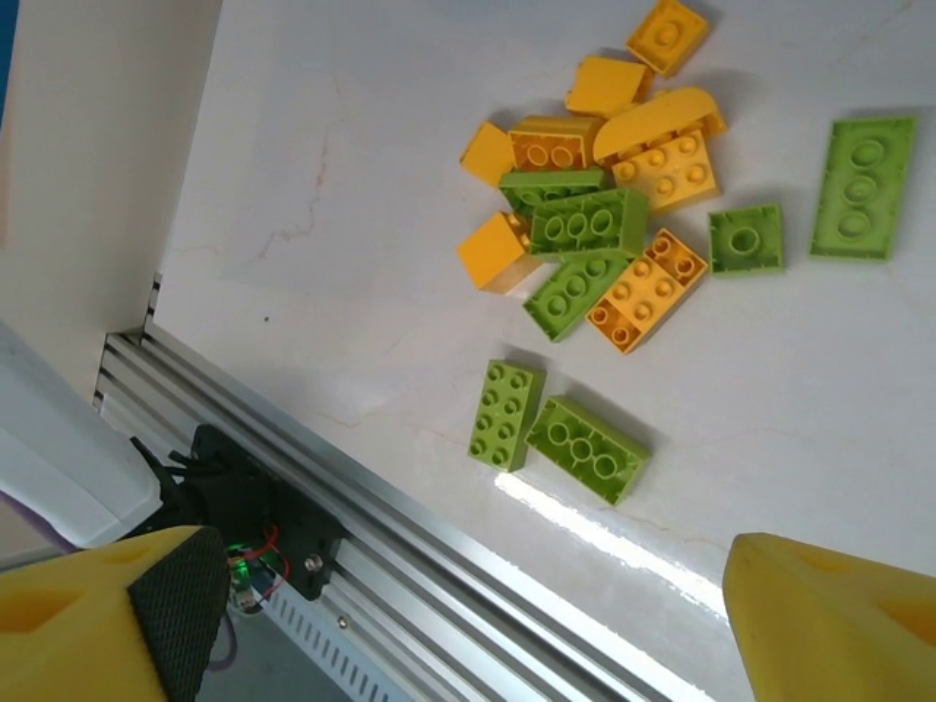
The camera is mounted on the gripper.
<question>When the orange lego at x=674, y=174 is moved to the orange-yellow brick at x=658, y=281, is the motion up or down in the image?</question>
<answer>down</answer>
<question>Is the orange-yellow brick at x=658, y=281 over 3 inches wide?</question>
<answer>no</answer>
